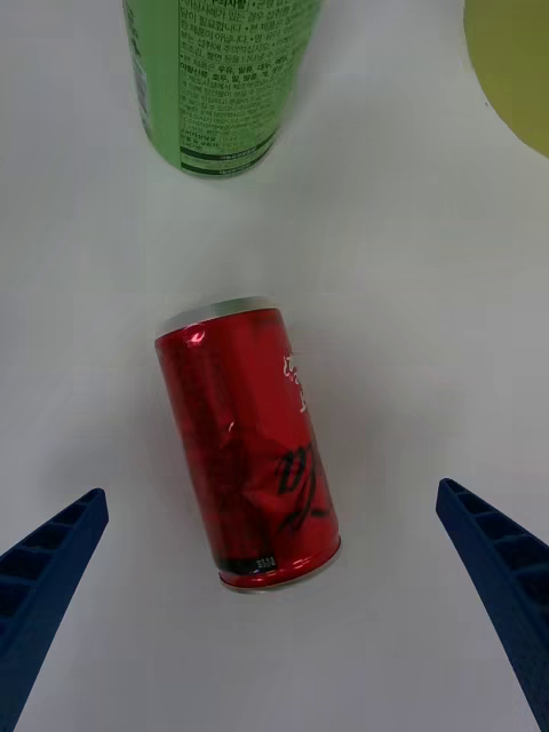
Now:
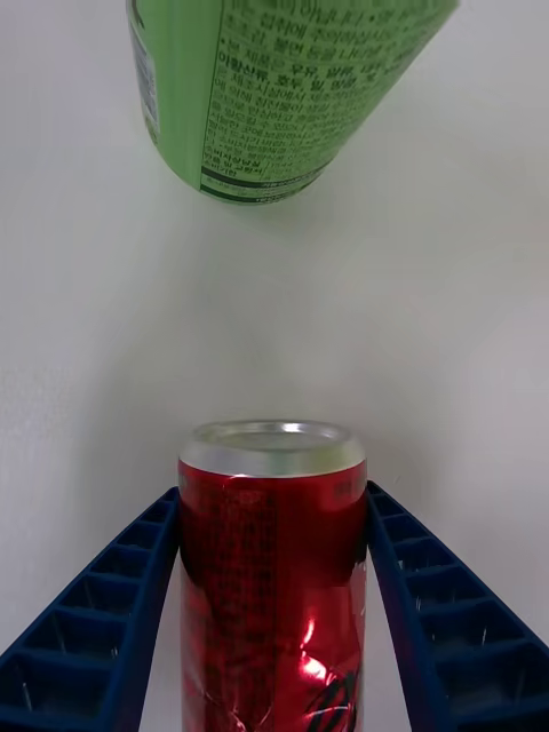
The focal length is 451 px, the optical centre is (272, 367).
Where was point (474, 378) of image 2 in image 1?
[391, 299]
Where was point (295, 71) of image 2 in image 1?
[221, 70]
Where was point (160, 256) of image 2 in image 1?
[155, 215]
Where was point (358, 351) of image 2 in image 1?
[301, 279]
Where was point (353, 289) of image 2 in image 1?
[295, 236]
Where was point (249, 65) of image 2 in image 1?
[197, 69]
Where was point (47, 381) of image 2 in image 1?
[78, 301]
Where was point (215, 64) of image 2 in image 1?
[179, 70]
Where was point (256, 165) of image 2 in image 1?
[213, 139]
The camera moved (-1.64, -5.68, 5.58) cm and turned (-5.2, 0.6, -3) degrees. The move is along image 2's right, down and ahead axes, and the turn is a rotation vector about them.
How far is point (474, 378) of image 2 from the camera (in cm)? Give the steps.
Match in image 1: (391, 299)
Lens distortion: small
Without the rotation = (391, 299) rotated by (5.2, -0.6, 3) degrees = (393, 263)
Disparity in y = 263 - 378 = -115 px
Pixels from centre = 263 - 367 = -104 px
Depth = (focal length * move down - pixels from centre * move ahead) / disparity = (451 * (-5.68) - (-104) * 5.58) / (-115) = (-2561.68 - (-580.32)) / (-115) = -1981.36 / (-115) = 17.2 cm
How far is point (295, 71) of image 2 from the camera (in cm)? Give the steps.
Match in image 1: (221, 70)
Lens distortion: small
Without the rotation = (221, 70) rotated by (5.2, -0.6, 3) degrees = (230, 4)
Disparity in y = 4 - 71 = -67 px
Pixels from centre = 4 - 367 = -363 px
Depth = (focal length * move down - pixels from centre * move ahead) / disparity = (451 * (-5.68) - (-363) * 5.58) / (-67) = (-2561.68 - (-2025.54)) / (-67) = -536.14 / (-67) = 8.0 cm
